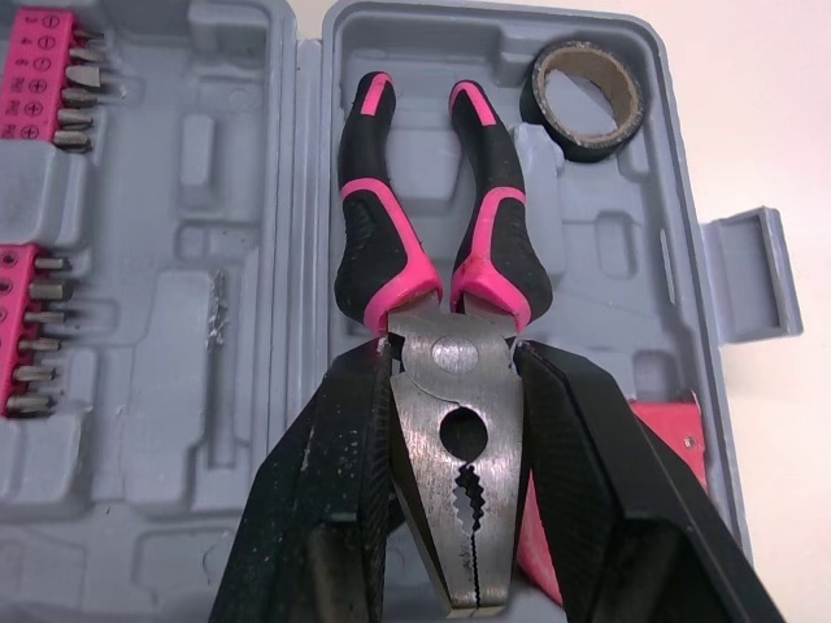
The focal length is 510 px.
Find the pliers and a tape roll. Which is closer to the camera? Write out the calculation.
Pliers: at (374, 245), depth ≈ 11.2 cm
Tape roll: at (544, 116), depth ≈ 16.8 cm
Compare the depths: 11.2 < 16.8
Answer: pliers
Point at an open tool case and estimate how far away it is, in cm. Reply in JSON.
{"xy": [195, 390], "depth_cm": 13.4}
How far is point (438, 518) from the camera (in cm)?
8.1
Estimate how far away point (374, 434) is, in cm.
6.8
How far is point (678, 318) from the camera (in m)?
0.16
